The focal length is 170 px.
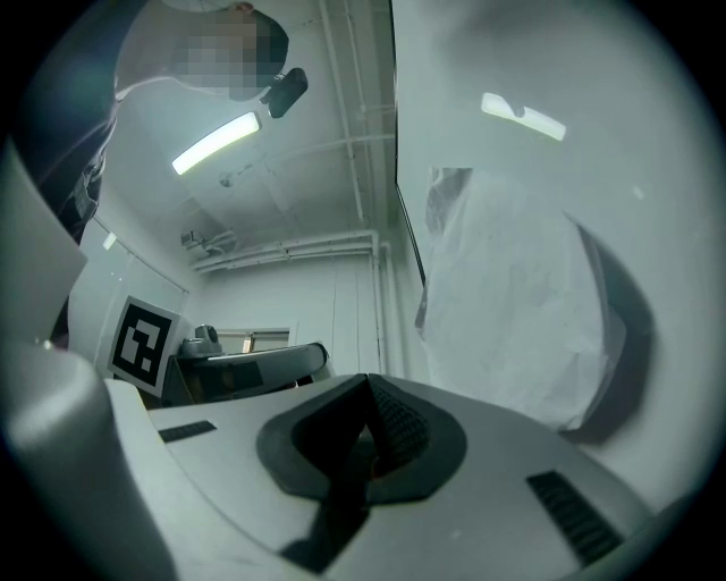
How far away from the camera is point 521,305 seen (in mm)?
73

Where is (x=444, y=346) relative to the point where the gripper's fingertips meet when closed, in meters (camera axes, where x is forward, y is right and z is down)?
(0.114, 0.114, 0.027)

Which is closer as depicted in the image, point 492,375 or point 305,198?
point 492,375

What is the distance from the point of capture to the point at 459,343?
0.559 feet

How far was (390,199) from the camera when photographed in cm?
227.8

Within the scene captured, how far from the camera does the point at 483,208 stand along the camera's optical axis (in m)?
0.090

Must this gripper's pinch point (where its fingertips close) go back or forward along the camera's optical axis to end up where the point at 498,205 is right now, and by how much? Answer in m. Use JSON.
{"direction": "back", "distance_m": 0.031}

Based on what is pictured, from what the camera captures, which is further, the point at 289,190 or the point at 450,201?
the point at 289,190

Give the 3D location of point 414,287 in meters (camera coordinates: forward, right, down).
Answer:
(1.923, 0.541, -0.018)

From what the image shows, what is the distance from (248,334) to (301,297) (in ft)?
3.247

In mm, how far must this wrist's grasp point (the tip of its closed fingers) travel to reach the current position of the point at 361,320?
1893

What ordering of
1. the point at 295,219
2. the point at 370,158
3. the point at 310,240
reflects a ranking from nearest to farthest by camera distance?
1. the point at 370,158
2. the point at 310,240
3. the point at 295,219

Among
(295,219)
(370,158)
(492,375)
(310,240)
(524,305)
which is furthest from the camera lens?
(295,219)

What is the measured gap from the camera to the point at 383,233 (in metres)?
2.579

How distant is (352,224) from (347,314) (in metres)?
1.496

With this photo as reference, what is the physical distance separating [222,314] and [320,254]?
186.0cm

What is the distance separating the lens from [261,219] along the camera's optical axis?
245.8 cm

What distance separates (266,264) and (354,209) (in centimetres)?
168.2

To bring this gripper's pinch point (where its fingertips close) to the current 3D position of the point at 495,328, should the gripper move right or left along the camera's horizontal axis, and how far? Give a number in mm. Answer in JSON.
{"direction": "right", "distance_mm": 98}

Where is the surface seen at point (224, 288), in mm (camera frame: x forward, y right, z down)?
(2427, -2466, -7)

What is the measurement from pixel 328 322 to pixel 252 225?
2188 millimetres

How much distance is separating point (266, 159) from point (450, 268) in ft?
6.638

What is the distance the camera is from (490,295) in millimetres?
105

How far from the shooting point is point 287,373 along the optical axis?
0.435ft

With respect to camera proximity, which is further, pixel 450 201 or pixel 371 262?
pixel 371 262

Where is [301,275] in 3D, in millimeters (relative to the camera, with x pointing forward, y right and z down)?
(2365, -959, -203)

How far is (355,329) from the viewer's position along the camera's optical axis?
1.929m
